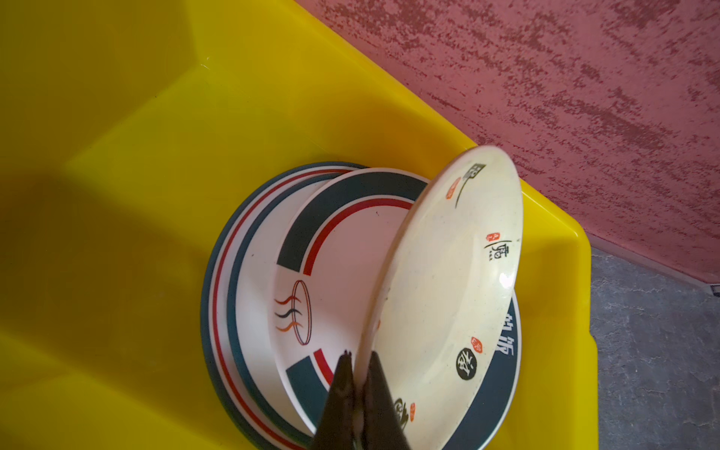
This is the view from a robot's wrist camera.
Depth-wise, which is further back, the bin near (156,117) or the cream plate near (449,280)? The bin
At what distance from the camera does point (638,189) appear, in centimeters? 29.4cm
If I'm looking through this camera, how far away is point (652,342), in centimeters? 34.0cm
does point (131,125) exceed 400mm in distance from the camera No
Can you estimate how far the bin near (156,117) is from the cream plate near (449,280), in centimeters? 24.8cm
